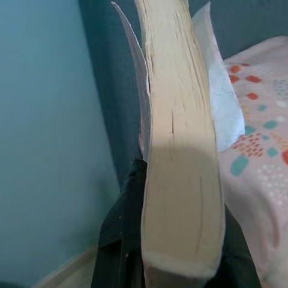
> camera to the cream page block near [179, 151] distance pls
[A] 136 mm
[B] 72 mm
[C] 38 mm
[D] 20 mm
B
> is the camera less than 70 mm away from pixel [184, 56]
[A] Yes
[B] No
B
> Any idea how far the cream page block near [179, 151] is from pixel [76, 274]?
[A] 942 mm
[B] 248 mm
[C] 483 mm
A
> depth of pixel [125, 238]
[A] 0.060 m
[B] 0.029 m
A
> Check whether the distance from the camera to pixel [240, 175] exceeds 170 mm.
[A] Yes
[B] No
A
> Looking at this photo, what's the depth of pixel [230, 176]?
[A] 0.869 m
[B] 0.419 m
B
